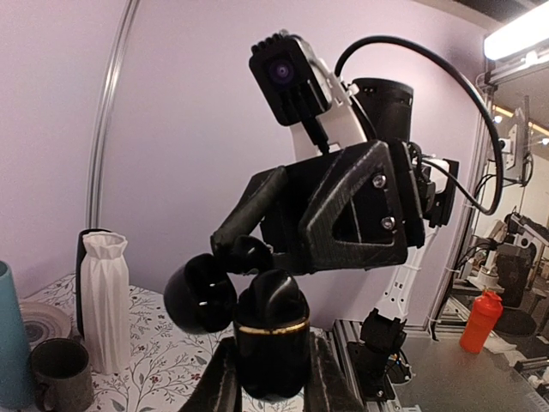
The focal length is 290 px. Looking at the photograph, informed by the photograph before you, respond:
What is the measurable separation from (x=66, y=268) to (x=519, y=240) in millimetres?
1291

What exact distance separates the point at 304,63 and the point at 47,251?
74.5 centimetres

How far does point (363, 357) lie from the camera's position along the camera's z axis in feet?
1.709

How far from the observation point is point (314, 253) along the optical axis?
0.098m

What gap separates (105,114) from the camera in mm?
702

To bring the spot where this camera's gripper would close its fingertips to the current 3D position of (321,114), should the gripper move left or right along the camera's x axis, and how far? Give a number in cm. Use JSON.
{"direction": "right", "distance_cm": 3.0}

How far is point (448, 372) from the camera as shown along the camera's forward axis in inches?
20.62

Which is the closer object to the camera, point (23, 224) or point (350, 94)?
point (350, 94)

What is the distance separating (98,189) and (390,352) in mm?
834

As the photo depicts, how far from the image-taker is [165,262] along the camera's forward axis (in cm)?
75.9

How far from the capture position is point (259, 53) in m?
0.151

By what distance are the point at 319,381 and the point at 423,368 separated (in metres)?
0.674

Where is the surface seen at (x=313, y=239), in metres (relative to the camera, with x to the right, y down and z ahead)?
(0.014, 0.013, 0.098)

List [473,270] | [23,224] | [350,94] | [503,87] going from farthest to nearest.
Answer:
[473,270], [503,87], [23,224], [350,94]

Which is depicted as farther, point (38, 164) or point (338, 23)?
point (338, 23)

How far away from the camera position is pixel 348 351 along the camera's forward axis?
600 millimetres

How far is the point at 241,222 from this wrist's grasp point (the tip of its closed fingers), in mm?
58

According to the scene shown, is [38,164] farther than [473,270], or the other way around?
[473,270]

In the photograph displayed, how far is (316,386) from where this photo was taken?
0.225 feet

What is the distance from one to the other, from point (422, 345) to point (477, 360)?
0.560 feet

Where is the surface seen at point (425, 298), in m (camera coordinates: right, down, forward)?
(0.436, 0.273, 0.724)

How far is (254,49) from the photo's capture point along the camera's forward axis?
15.2cm

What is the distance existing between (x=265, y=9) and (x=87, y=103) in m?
0.527

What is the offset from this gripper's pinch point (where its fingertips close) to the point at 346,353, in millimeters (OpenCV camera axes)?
(170, 294, 501)

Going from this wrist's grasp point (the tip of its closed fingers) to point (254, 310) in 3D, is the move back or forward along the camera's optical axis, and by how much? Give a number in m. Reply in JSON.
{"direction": "back", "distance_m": 0.019}

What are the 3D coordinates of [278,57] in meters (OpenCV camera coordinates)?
(0.004, -0.080, 0.149)

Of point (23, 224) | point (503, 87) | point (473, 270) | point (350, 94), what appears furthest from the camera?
point (473, 270)
